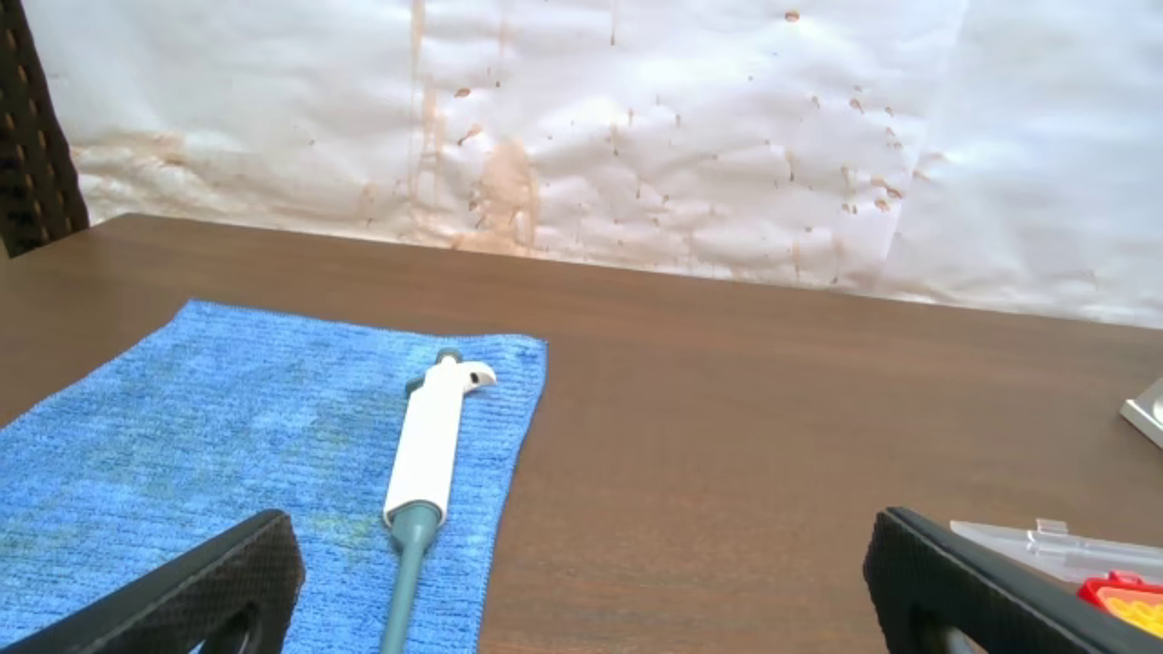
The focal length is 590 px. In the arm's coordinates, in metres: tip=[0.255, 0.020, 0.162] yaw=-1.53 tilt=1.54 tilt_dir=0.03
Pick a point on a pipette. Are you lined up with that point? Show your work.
Pipette: pixel (429, 471)
Going straight down, the gripper lands: below the image
Offset right in the image ≈ -0.072 m
Offset up in the image ≈ 0.170 m
Image right, in the arm's axes = (cos(yaw), sin(yaw)) = (cos(-1.53), sin(-1.53)) = (0.041, -0.999)
Image up, in the arm's axes = (-sin(yaw), cos(yaw)) = (0.999, 0.041)
Move = offset right · image right + offset up · image up = -0.072 · (0.041, -0.999) + 0.170 · (0.999, 0.041) = (0.167, 0.079) m
New position = tip + move = (0.255, 0.020) + (0.167, 0.079) = (0.422, 0.099) m
Length of the move = √(0.167² + 0.079²) = 0.185 m
Lined up (within 0.02 m)? 0.185 ≥ 0.02, so no
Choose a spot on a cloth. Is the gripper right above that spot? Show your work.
Cloth: pixel (198, 455)
Going straight down, the gripper lands: below the image
Offset right in the image ≈ -0.208 m
Offset up in the image ≈ 0.178 m
Image right, in the arm's axes = (cos(yaw), sin(yaw)) = (cos(-1.53), sin(-1.53)) = (0.041, -0.999)
Image up, in the arm's axes = (-sin(yaw), cos(yaw)) = (0.999, 0.041)
Move = offset right · image right + offset up · image up = -0.208 · (0.041, -0.999) + 0.178 · (0.999, 0.041) = (0.169, 0.215) m
New position = tip + move = (0.255, 0.020) + (0.169, 0.215) = (0.424, 0.235) m
Length of the move = √(0.169² + 0.215²) = 0.273 m
Lined up (within 0.02 m)? 0.273 ≥ 0.02, so no
